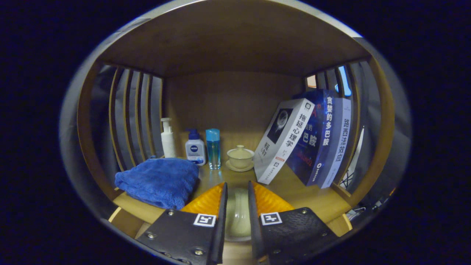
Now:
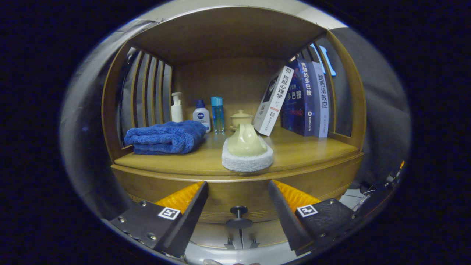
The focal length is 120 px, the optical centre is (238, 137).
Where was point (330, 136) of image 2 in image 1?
[333, 187]
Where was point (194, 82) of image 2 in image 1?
[189, 100]
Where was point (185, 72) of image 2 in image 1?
[178, 86]
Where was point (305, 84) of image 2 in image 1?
[324, 131]
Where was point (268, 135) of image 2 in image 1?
[267, 184]
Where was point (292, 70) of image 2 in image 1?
[312, 106]
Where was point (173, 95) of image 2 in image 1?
[163, 120]
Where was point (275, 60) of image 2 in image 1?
[289, 76]
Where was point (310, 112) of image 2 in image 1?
[319, 164]
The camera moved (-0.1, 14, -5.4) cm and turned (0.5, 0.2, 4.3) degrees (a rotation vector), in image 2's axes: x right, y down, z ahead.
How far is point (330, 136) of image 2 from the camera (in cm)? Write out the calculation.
In image 1: (333, 187)
Lens distortion: too large to triangulate
Estimated depth ≈ 26.5 cm
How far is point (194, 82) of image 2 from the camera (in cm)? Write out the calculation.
In image 1: (189, 100)
Lens distortion: too large to triangulate
Estimated depth ≈ 44.9 cm
